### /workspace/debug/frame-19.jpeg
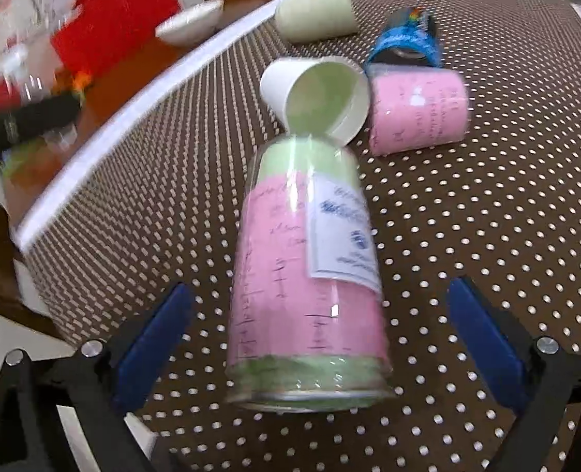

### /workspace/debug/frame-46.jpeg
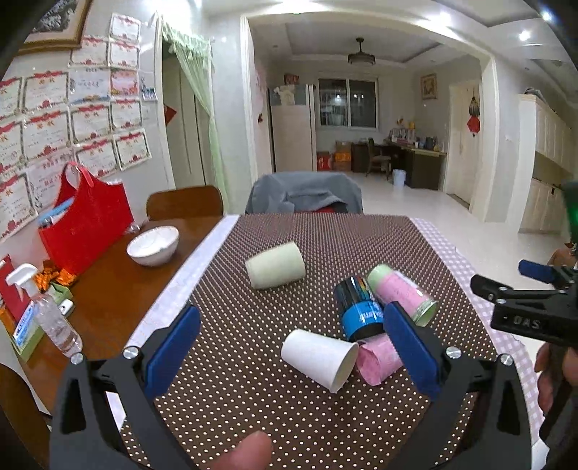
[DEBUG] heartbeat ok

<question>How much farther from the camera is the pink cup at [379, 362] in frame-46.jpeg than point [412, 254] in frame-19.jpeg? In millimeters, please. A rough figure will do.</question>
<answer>51 mm</answer>
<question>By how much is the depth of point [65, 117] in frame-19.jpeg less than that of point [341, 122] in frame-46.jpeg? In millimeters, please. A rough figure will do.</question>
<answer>4199 mm</answer>
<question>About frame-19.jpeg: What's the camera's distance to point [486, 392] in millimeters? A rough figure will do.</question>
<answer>about 120 mm</answer>
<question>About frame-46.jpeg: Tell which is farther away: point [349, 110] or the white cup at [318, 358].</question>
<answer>point [349, 110]</answer>
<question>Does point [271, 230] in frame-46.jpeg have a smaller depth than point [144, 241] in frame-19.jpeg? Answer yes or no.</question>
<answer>no</answer>
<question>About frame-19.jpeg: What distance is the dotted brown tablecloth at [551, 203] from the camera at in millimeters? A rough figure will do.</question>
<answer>about 159 mm</answer>
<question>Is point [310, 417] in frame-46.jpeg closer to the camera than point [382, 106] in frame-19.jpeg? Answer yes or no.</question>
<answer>no</answer>
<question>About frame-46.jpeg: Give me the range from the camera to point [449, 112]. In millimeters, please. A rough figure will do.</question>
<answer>about 2574 mm</answer>
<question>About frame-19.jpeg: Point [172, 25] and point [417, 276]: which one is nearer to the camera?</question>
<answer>point [417, 276]</answer>
